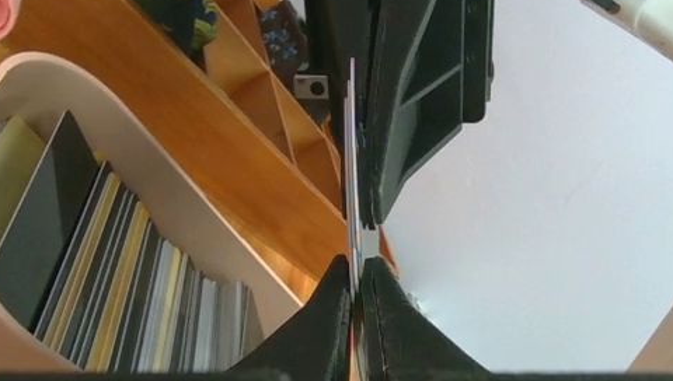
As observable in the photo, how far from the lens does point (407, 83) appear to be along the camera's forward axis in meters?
0.20

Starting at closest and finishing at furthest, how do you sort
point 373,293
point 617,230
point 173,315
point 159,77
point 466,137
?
point 373,293, point 173,315, point 159,77, point 466,137, point 617,230

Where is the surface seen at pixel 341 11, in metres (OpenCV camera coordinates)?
(0.002, -0.056, 0.189)

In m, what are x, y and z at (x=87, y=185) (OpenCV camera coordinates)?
(-0.078, -0.002, 0.194)

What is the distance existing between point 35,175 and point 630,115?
637 mm

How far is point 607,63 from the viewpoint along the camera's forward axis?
622 millimetres

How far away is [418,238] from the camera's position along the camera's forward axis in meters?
0.73

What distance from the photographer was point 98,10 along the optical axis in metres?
0.23

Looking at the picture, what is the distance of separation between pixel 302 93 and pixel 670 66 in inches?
21.07

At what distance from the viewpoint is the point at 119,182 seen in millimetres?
211

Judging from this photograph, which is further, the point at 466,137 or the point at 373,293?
the point at 466,137

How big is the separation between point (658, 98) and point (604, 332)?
1.104 ft

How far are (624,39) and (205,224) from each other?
21.24 inches

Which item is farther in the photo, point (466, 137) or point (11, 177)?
point (466, 137)

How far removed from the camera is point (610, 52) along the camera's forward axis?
61.6 cm

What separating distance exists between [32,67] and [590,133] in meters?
0.61

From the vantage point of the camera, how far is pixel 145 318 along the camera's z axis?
19.5 cm

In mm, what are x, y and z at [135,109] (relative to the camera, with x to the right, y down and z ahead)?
(-89, -36, 273)

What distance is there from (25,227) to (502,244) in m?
0.65

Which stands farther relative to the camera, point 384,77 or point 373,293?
point 384,77

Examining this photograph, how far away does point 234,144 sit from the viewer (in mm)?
306

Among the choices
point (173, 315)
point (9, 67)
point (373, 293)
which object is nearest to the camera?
point (373, 293)

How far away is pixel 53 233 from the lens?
0.17 meters
